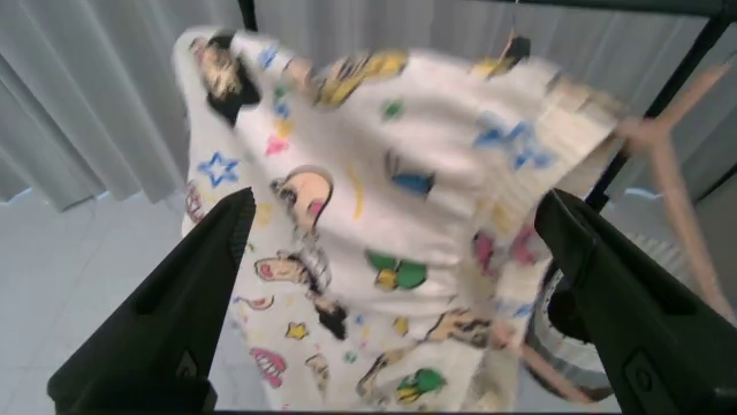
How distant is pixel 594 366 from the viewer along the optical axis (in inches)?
35.80

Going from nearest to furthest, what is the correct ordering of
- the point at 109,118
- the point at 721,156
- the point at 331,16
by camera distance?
1. the point at 331,16
2. the point at 109,118
3. the point at 721,156

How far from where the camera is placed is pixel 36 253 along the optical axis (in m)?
1.492

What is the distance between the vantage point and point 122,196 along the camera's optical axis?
1.660m

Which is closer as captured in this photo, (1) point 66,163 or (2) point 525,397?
(2) point 525,397

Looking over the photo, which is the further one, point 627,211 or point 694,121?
point 627,211

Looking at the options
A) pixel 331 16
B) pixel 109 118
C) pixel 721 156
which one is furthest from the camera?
pixel 721 156

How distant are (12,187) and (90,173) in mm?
388

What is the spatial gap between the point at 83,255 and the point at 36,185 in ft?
1.207

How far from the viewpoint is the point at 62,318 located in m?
1.322

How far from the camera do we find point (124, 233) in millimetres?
1566

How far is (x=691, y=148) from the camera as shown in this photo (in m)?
1.606

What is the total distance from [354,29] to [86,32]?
0.822 m

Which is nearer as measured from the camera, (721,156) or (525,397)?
(525,397)

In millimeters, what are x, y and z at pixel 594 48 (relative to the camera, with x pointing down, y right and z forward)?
(-537, 762, 1233)

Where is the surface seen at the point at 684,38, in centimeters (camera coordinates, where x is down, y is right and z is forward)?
(-56.6, 104.9, 121.7)

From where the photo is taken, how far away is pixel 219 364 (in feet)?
3.972

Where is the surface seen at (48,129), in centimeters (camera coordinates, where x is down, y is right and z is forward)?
(-30.4, -120.4, 139.4)

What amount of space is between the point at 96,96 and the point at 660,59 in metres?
1.964

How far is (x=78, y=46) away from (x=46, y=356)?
1.024 m

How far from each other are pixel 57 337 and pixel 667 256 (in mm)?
1985

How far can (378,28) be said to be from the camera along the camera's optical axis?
1.166 m

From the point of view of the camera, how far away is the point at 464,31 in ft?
3.861
